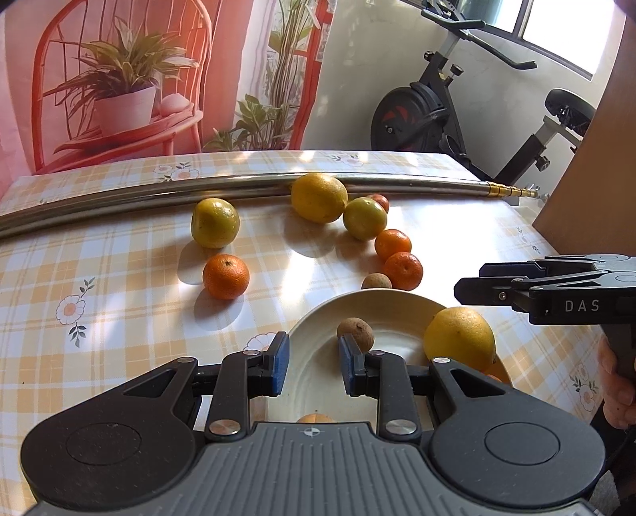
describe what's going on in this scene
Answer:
a black gripper is reaching over a table with a checked, flowery tablecloth, where fruit is scattered around and on a plate. a long metal pole lies across the table, and someone's hand is near another black device on the right. behind it are a wall picture of plants and a chair, and some exercise equipment by a window.
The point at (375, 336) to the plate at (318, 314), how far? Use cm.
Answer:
5.6
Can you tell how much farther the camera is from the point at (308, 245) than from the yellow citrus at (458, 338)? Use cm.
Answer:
11.3
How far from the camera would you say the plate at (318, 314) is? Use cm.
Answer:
21.4
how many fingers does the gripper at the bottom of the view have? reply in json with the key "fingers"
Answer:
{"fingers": 2}
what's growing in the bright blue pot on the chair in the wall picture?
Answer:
a leafy green plant, but the pot is pale pink, not blue
